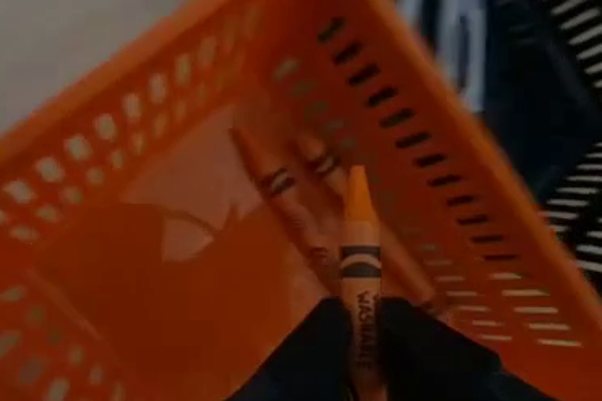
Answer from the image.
Q: so is the orange tray seen at (84,280) left of the tool tip or what
Answer yes or no.
A: yes
Q: Along the approach direction, how far must the gripper still advance to reach the orange tray seen at (84,280)? A rough figure will do. Answer in a sentence.
A: The fingertips would come level with the orange tray seen at (84,280) after a forward move of 3 centimeters.
